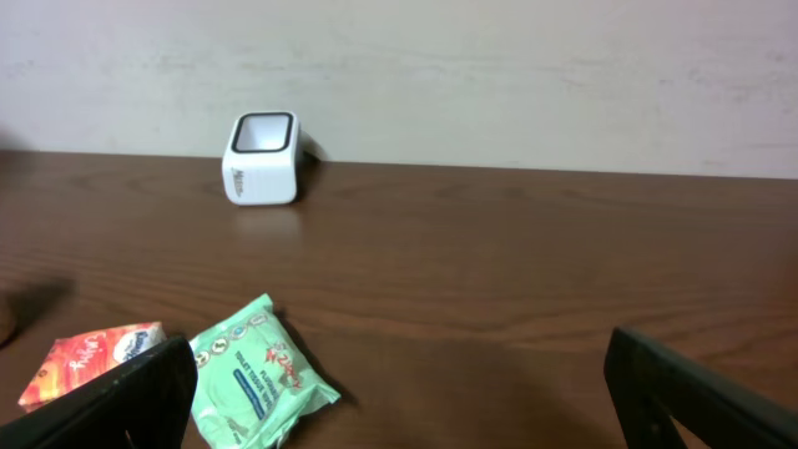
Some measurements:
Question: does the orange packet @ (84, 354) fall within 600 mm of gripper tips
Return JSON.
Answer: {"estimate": true}

